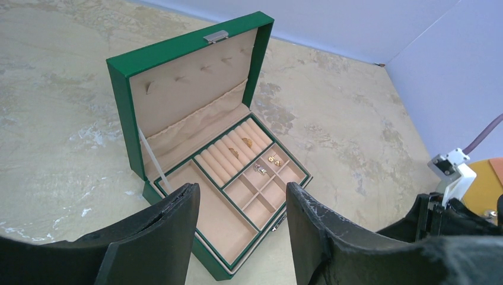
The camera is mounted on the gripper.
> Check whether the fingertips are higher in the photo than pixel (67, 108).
no
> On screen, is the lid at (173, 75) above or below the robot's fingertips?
above
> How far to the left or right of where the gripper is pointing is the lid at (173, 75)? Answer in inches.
left 3.3
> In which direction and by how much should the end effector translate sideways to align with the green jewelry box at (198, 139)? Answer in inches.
left 3.2
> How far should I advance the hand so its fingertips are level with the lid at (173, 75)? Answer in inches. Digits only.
6.6
